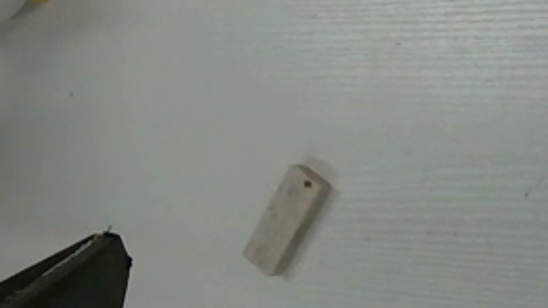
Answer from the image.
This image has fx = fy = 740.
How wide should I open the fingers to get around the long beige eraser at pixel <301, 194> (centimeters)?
2.2 centimeters
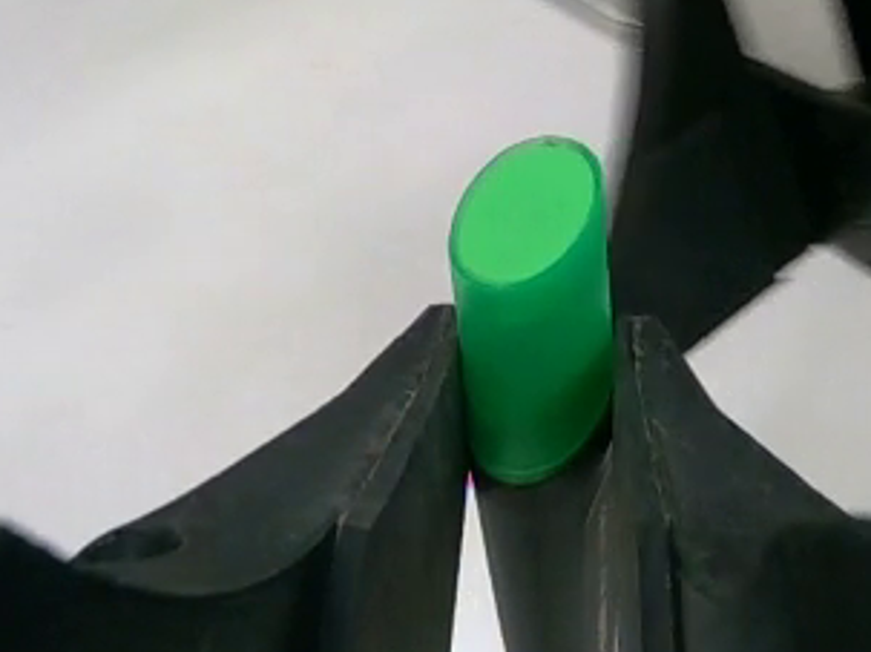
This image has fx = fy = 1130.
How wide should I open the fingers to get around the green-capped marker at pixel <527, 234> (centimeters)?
1.9 centimeters
